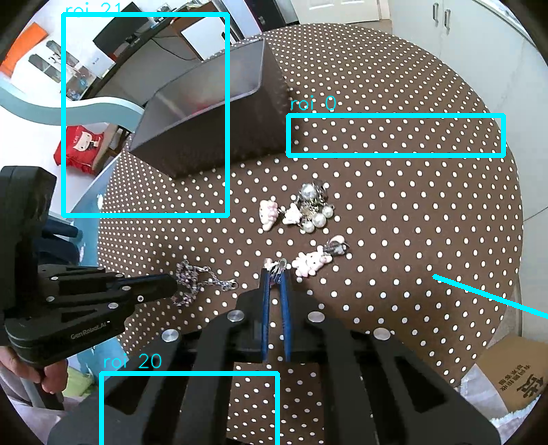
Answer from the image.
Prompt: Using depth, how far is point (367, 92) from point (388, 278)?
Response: ~18.0 centimetres

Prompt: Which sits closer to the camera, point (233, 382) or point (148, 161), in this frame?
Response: Point (233, 382)

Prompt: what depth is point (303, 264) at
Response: ~15.1 centimetres

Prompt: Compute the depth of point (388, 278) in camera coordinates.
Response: ~12.9 centimetres

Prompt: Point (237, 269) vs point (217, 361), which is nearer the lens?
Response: Point (217, 361)

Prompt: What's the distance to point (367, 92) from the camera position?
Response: ~17.4 centimetres

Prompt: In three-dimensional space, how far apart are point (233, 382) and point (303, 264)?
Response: ~12.4 centimetres

